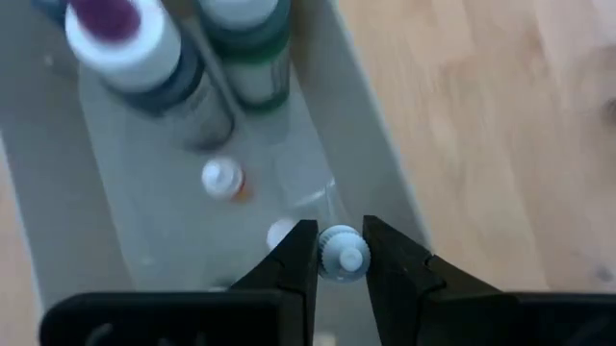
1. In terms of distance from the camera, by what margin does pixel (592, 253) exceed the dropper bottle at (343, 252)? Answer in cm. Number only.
10.7
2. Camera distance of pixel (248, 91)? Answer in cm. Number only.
15.6
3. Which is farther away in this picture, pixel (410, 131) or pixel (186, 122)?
pixel (410, 131)
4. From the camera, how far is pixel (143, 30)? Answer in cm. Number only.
9.2
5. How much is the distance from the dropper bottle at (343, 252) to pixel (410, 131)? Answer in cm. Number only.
13.1
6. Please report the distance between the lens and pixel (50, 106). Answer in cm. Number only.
15.3
